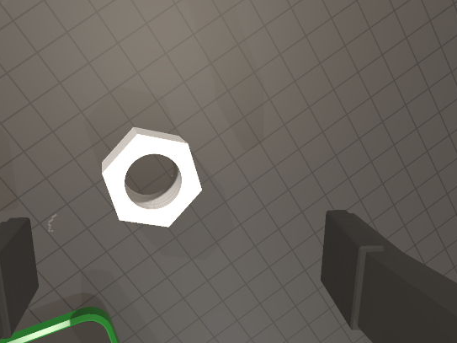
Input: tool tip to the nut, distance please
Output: 24 mm.
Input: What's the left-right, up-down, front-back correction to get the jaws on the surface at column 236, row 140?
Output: Right: 24 mm, up: 28 mm and forward: 39 mm.
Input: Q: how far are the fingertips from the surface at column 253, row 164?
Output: 54 mm.
